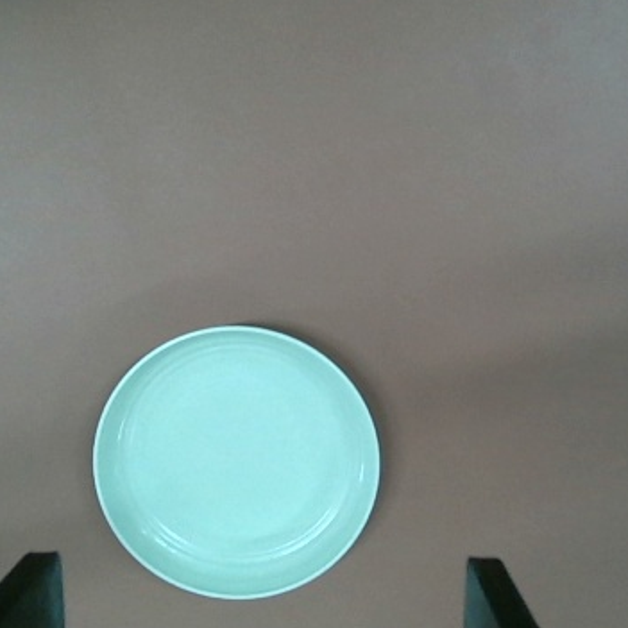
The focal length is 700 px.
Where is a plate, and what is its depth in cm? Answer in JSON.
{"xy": [237, 444], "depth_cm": 49.9}
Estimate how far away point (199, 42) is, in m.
0.458
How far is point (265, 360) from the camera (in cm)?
48.8
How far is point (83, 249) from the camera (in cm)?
48.0
